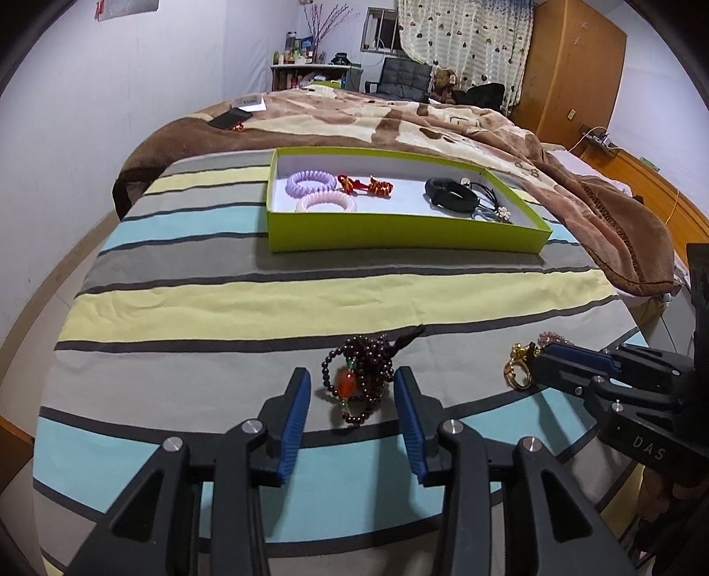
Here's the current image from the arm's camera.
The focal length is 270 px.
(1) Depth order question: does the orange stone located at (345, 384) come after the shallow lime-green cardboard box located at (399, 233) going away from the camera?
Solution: No.
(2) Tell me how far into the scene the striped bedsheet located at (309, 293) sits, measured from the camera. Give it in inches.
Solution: Approximately 6.6 inches.
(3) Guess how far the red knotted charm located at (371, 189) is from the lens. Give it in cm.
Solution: Approximately 25.9 centimeters.
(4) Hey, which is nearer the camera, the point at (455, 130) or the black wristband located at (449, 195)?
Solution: The black wristband located at (449, 195).
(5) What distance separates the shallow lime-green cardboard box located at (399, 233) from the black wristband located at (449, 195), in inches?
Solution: Approximately 4.1 inches.
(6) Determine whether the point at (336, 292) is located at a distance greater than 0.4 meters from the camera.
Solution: No.
